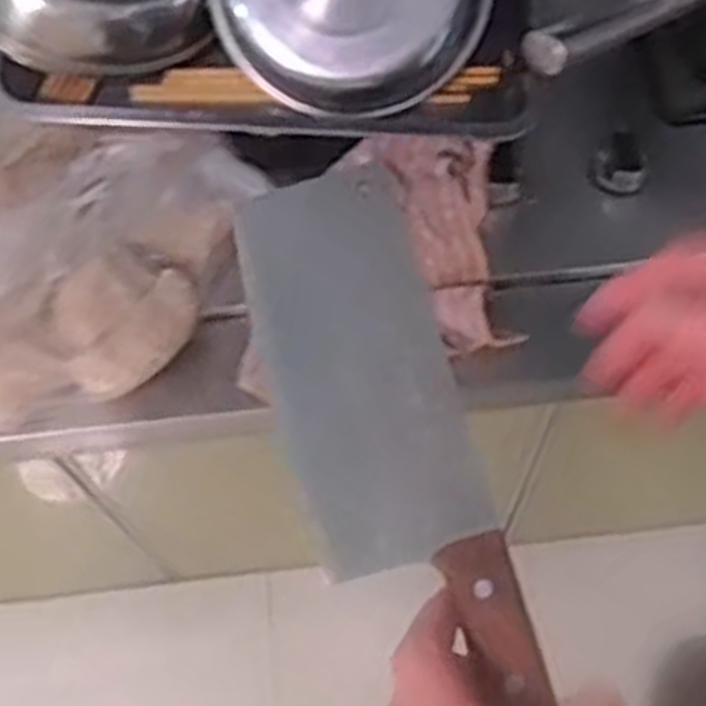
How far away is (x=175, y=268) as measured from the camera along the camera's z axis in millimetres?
753

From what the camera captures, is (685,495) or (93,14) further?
(685,495)

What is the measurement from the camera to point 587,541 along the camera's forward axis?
143.9 centimetres

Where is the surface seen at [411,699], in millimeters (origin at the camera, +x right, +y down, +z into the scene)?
(21, 122, 407)

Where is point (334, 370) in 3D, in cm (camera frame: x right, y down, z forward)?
(-0.8, 0.7, 47.0)

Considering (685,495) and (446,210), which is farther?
(685,495)

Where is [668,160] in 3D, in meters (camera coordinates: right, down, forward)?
(0.285, -0.175, 1.004)

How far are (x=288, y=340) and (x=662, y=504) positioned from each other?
1068mm

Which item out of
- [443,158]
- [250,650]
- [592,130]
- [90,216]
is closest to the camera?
[90,216]

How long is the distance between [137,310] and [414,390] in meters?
0.310

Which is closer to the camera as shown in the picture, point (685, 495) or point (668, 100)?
point (668, 100)

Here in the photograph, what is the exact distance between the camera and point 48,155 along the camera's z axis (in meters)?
0.764

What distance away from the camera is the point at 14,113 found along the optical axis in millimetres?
758

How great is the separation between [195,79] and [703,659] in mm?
559

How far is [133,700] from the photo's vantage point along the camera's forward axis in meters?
1.453

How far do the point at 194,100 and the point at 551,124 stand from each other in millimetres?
327

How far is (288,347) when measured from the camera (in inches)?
18.66

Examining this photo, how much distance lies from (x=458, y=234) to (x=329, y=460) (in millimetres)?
362

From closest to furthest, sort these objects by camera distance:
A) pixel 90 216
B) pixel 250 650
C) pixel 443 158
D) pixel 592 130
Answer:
pixel 90 216 < pixel 443 158 < pixel 592 130 < pixel 250 650

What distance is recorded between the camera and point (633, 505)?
143.4 centimetres

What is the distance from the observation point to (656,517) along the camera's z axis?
1437mm

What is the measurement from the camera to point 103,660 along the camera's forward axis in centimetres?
144.4

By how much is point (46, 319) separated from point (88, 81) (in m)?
0.202
